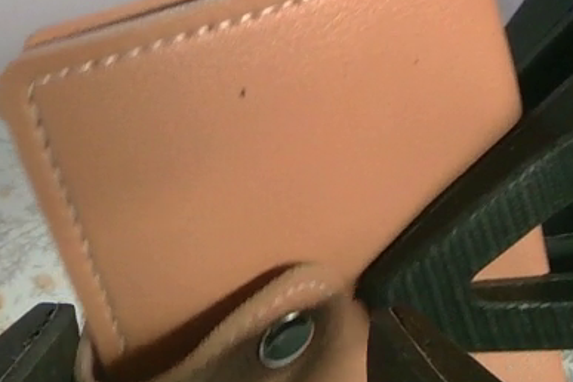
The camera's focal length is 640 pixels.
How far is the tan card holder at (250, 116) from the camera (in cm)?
10.0
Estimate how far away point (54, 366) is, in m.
0.081
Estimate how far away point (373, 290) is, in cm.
10.2
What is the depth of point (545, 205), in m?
0.098
